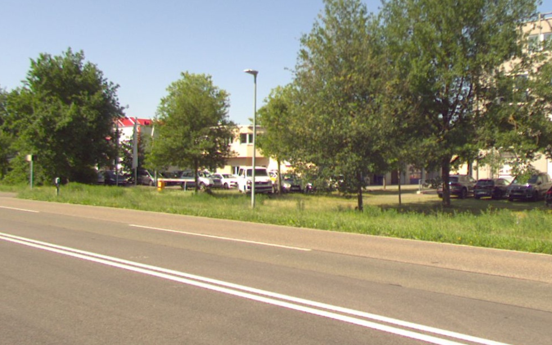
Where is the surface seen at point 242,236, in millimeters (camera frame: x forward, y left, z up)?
(12585, 707, -1372)

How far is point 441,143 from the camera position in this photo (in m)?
22.7

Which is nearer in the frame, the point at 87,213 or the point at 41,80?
the point at 87,213

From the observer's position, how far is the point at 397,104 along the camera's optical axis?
77.3 ft

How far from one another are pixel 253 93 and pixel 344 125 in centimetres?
380

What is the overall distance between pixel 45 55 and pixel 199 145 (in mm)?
19276

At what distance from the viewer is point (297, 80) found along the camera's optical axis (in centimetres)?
2709

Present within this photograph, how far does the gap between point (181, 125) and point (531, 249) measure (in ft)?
82.8

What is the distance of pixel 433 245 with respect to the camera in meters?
11.2

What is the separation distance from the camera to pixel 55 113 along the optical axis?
143ft

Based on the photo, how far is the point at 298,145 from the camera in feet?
81.4

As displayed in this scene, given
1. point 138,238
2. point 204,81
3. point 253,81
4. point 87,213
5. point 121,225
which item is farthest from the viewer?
point 204,81

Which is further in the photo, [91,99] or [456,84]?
[91,99]

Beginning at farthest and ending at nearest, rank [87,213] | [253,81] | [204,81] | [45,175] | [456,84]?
[204,81]
[45,175]
[456,84]
[253,81]
[87,213]

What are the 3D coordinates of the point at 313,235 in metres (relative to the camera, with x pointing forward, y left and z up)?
(13.01, -0.88, -1.40)

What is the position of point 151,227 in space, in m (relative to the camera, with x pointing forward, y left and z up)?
(14.62, 3.11, -1.34)

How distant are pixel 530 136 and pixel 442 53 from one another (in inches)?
232

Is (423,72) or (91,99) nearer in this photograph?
(423,72)

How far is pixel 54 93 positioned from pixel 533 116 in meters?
37.0

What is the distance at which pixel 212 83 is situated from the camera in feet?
242

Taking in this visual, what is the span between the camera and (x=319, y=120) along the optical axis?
23772 mm

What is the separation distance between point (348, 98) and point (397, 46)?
6002mm

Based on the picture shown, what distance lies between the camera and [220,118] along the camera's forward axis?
33.7m
